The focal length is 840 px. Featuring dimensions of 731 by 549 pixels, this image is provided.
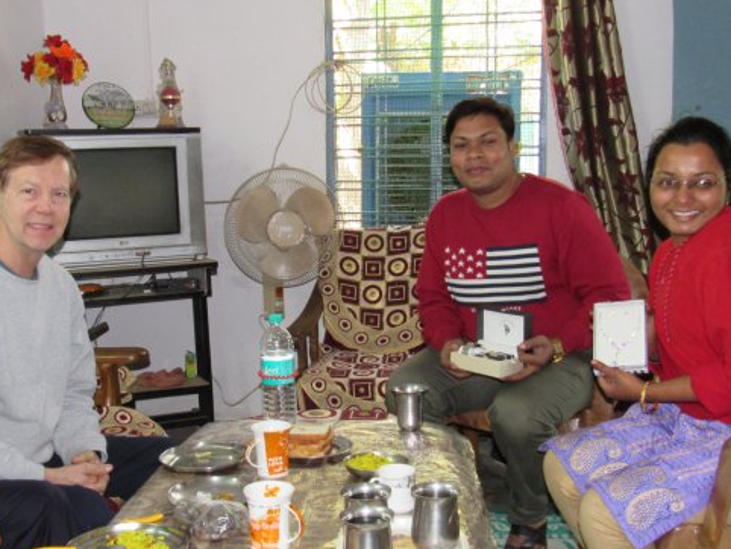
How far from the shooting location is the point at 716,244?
212cm

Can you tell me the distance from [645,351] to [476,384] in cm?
96

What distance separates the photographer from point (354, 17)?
4.63 metres

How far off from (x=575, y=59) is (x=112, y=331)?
9.70 feet

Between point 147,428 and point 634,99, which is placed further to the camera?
point 634,99

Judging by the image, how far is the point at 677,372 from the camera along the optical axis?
2.38 m

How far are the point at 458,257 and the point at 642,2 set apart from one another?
2049mm

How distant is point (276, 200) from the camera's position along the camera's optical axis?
3.99 metres

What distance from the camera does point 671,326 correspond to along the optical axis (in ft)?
7.68

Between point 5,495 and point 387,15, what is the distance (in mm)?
3344

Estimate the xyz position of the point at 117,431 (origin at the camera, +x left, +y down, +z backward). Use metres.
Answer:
(0.89, 0.56, -2.94)

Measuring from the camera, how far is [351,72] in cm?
465

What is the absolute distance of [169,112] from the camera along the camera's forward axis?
4.44 m

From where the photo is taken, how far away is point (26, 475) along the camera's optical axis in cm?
225

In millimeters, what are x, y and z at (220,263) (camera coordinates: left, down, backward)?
(839, -65, -4807)

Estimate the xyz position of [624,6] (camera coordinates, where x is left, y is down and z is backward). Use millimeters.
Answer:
(-1349, -1399, -4476)

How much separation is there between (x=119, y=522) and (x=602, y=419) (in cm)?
203

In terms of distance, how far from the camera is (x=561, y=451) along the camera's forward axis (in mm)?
2445

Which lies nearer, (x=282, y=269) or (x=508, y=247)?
(x=508, y=247)

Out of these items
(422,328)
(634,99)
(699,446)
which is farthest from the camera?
(634,99)

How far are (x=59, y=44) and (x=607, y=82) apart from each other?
279cm

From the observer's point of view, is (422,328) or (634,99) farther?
(634,99)

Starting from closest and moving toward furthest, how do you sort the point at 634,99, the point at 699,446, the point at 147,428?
the point at 699,446 → the point at 147,428 → the point at 634,99
